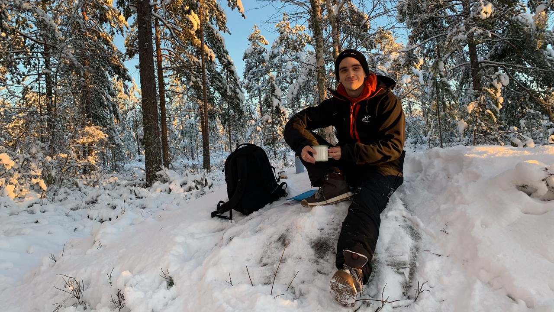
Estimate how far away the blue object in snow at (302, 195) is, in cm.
317.0
